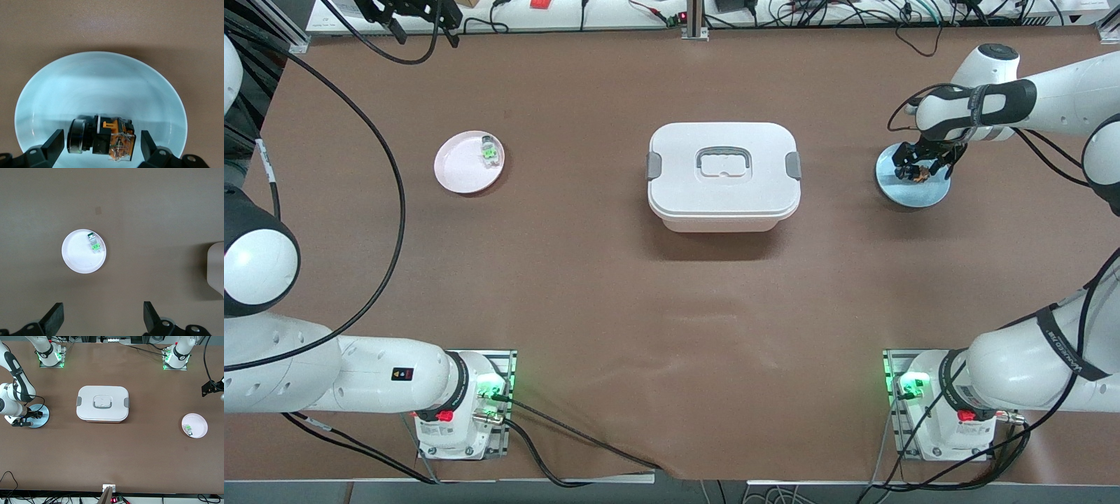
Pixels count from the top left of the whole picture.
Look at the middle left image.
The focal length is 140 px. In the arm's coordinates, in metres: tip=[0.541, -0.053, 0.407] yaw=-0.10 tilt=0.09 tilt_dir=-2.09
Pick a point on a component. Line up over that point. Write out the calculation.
Component: at (93, 242)
Where the gripper would land: (114, 251)
Offset right in the image ≈ -0.082 m
Offset up in the image ≈ 0.043 m
Image right, in the arm's axes = (cos(yaw), sin(yaw)) = (cos(-0.10), sin(-0.10)) = (0.995, -0.100)
Image up, in the arm's axes = (-sin(yaw), cos(yaw)) = (0.100, 0.995)
Move = offset right · image right + offset up · image up = -0.082 · (0.995, -0.100) + 0.043 · (0.100, 0.995) = (-0.077, 0.051) m
Target = tip + move = (0.541, -0.053) + (-0.077, 0.051) = (0.464, -0.002) m
Distance to move = √((-0.077)² + 0.051²) = 0.092 m
Lined up already (within 0.02 m)? 0.092 ≥ 0.02, so no
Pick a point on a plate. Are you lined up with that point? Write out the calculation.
Plate: at (77, 259)
Where the gripper would land: (114, 251)
Offset right in the image ≈ -0.157 m
Offset up in the image ≈ -0.031 m
Image right, in the arm's axes = (cos(yaw), sin(yaw)) = (cos(-0.10), sin(-0.10)) = (0.995, -0.100)
Image up, in the arm's axes = (-sin(yaw), cos(yaw)) = (0.100, 0.995)
Move = offset right · image right + offset up · image up = -0.157 · (0.995, -0.100) + (-0.031) · (0.100, 0.995) = (-0.159, -0.015) m
Target = tip + move = (0.541, -0.053) + (-0.159, -0.015) = (0.382, -0.068) m
Distance to move = √((-0.159)² + (-0.015)²) = 0.160 m
Lined up (within 0.02 m)? 0.160 ≥ 0.02, so no
